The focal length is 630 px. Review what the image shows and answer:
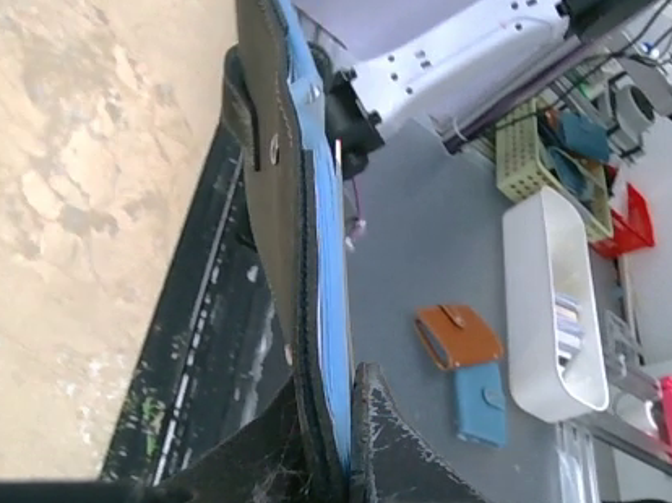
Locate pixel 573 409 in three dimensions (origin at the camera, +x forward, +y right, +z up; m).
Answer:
(0.746, 0.290, -0.193)

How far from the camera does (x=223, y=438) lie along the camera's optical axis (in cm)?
51.4

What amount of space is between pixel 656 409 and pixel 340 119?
739 mm

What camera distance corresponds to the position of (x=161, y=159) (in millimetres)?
609

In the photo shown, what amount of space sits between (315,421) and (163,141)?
57.0cm

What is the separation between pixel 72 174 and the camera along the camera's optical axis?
54.3 centimetres

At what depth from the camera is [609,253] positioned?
320.1 cm

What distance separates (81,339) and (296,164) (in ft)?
1.398

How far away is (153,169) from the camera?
1.965 ft

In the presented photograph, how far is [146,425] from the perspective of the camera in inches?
19.26

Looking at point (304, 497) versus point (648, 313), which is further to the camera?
point (648, 313)

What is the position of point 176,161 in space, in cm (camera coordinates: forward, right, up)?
(62.0, -15.3, 8.6)

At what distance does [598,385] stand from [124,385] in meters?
0.575

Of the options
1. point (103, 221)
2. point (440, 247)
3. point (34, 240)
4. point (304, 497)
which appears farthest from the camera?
point (440, 247)

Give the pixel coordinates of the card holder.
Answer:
[280,153]

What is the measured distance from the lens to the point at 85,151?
1.842 feet

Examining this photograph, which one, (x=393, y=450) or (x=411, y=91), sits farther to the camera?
(x=411, y=91)

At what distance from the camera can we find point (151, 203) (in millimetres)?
580
